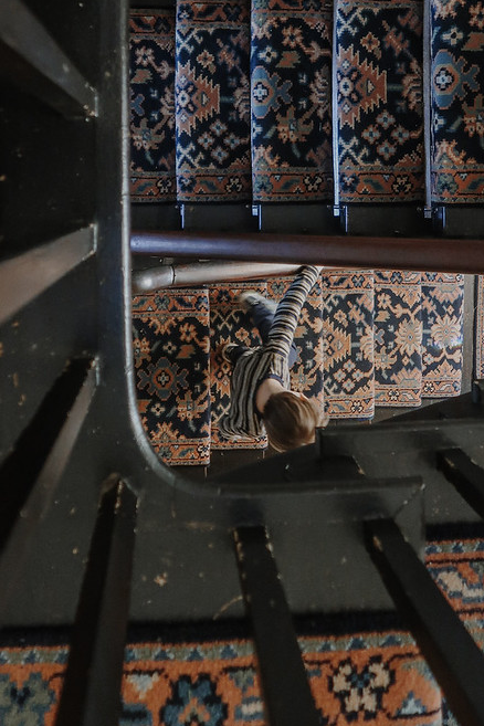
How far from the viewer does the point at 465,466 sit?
101 centimetres

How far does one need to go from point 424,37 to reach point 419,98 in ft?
0.63

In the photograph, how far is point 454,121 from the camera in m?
2.22

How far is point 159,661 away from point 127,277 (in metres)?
0.53

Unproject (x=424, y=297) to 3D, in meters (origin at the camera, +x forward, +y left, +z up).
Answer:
(3.96, -1.00, 0.36)

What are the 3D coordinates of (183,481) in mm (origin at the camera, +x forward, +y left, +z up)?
(969, 78, -159)

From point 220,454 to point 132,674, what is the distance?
2551mm

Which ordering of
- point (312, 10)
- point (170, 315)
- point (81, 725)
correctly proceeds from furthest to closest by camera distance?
point (170, 315)
point (312, 10)
point (81, 725)

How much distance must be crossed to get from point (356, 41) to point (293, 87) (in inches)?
11.2

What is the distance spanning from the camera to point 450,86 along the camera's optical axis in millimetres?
2231

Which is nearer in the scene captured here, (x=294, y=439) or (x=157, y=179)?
(x=294, y=439)

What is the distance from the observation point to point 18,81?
0.63 m

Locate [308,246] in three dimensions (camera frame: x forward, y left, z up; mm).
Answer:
(2102, -194, 337)

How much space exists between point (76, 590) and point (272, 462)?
34 cm

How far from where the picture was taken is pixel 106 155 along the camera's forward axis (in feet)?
3.15

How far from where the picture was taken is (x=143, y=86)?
9.91 feet

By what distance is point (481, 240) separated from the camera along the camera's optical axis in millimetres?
1788

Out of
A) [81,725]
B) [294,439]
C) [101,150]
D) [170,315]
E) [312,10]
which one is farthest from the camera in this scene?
[170,315]

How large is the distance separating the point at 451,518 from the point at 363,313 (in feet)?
8.66

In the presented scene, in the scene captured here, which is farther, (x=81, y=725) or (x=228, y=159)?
(x=228, y=159)

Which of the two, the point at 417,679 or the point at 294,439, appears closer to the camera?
the point at 417,679

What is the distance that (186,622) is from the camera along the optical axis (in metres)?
0.99

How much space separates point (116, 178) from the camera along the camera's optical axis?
3.18ft
